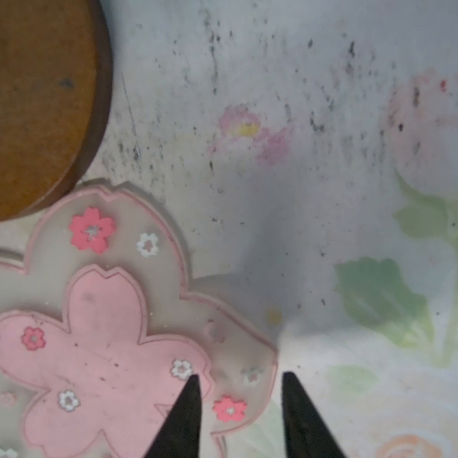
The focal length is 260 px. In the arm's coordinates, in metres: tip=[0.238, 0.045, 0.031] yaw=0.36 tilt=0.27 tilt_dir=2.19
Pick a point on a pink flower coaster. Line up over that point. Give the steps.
Pink flower coaster: pixel (88, 348)
Spot straight below the gripper: (239, 350)
Gap right in the picture ≈ -0.068 m
Gap up in the picture ≈ 0.000 m
Picture right, in the arm's axes = (cos(yaw), sin(yaw)) = (cos(0.36), sin(0.36)) = (0.936, 0.352)
Picture up, in the arm's axes = (-sin(yaw), cos(yaw)) = (-0.352, 0.936)
Move = gap right × picture right + gap up × picture up = -0.068 × (0.936, 0.352) + 0.000 × (-0.352, 0.936) = (-0.064, -0.024) m
New position = tip + move = (0.238, 0.045) + (-0.064, -0.024) = (0.174, 0.021) m
Distance to move = √((-0.064)² + (-0.024)²) = 0.068 m
Lined up already (within 0.02 m)? 0.068 ≥ 0.02, so no
